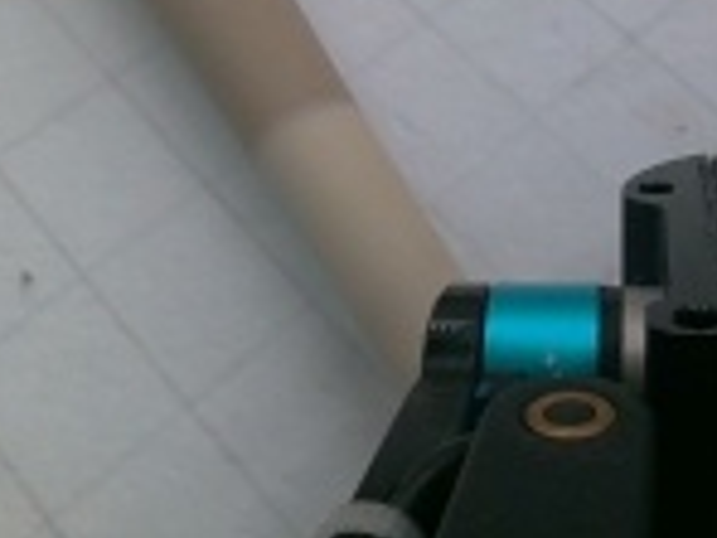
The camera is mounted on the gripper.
> So how far away from us is pixel (249, 341) in this picture? Round it.
~0.14 m
> What depth would a depth sensor at the camera report for pixel (351, 361)? Round it.
~0.14 m
> How much distance separates the camera from pixel (695, 89)? Round it.
~0.15 m
> distance camera pixel (307, 491)
Round it.
~0.13 m
